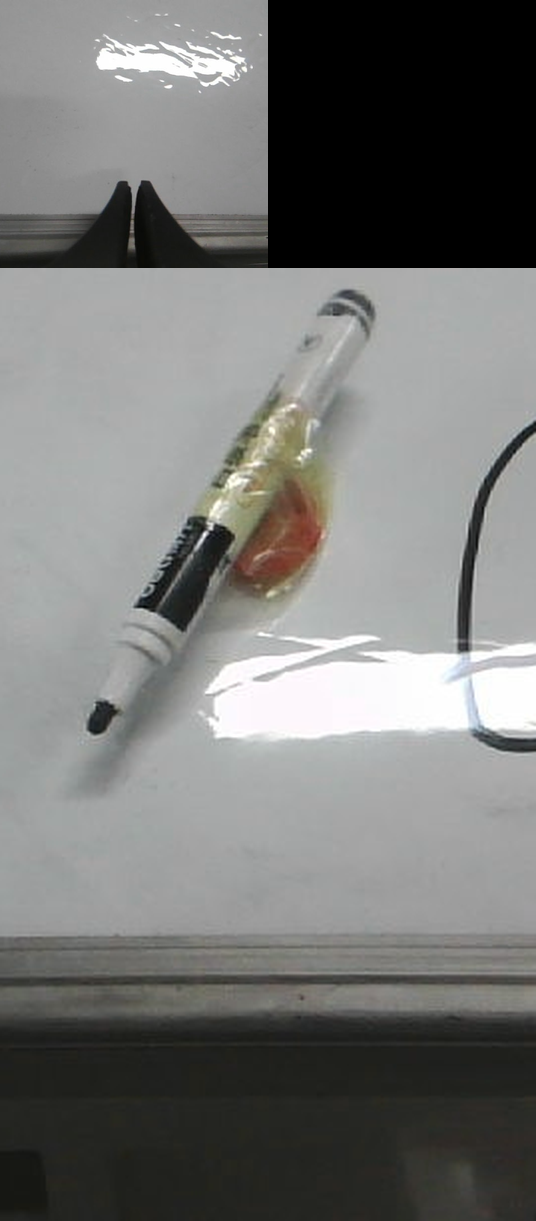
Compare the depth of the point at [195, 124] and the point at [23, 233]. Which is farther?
the point at [195, 124]
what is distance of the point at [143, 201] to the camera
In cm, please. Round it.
about 9cm
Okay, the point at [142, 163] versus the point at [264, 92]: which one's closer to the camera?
the point at [142, 163]
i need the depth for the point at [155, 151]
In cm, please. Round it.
about 17cm
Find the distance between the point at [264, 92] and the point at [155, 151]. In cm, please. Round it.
about 9cm
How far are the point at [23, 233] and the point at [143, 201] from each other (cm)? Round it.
about 8cm
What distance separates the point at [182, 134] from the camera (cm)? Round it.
about 17cm
